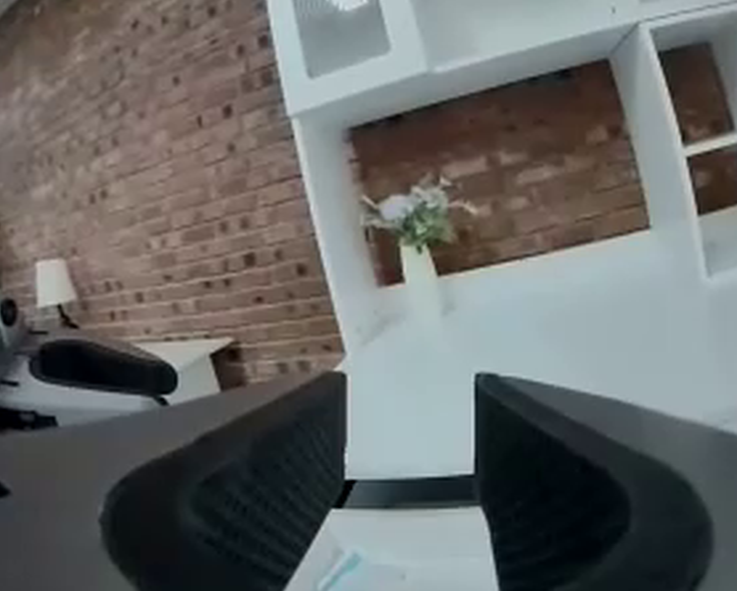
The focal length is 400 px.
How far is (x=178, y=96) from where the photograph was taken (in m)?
1.204

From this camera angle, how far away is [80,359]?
0.865 feet

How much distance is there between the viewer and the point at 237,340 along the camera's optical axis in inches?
53.91

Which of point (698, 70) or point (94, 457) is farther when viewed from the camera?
point (698, 70)

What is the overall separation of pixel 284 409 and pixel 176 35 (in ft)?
5.071

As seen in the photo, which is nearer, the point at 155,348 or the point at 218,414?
the point at 218,414

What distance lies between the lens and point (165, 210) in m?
1.336

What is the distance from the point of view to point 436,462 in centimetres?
47.5

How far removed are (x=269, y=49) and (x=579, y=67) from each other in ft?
3.001

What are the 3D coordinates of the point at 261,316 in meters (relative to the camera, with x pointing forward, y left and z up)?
(1.312, 0.344, -0.075)

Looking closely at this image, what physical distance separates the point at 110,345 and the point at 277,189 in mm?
963

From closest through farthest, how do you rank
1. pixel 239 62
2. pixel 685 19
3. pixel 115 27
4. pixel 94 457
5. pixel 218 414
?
pixel 94 457 < pixel 218 414 < pixel 685 19 < pixel 239 62 < pixel 115 27

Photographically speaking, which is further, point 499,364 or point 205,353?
point 205,353

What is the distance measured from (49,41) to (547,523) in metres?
2.363

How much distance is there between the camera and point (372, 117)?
93.7cm

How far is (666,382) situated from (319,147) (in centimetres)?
78.8

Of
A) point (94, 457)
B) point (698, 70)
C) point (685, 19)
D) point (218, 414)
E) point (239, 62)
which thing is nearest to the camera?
point (94, 457)

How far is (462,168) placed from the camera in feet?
3.255

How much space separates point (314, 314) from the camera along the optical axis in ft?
4.090

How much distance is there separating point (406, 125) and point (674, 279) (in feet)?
2.461

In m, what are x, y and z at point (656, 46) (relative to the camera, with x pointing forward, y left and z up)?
(0.644, -0.649, 0.518)

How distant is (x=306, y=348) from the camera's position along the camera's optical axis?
129.0cm

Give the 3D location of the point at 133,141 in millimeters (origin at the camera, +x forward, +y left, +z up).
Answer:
(1317, 891, 524)
